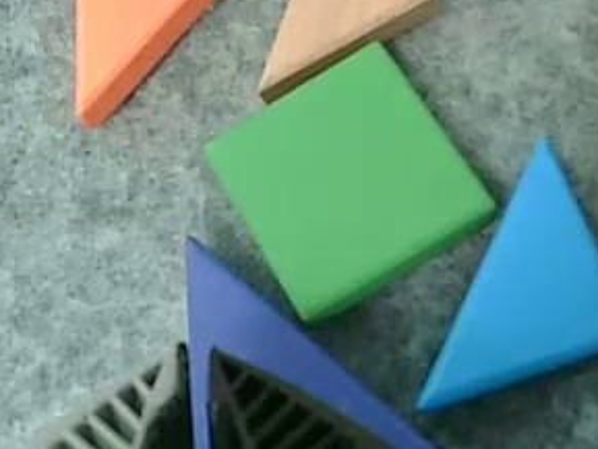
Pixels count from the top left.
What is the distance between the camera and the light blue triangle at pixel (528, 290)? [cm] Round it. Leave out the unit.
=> 14
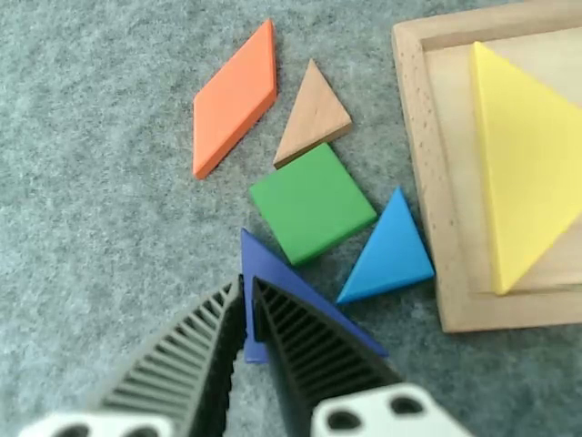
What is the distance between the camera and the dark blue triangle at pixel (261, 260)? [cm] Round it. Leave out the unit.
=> 14
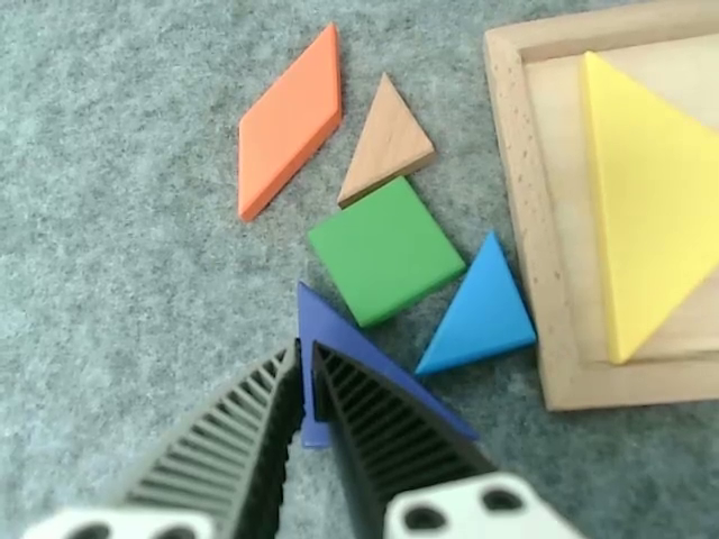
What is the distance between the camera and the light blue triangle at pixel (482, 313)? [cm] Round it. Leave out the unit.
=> 14
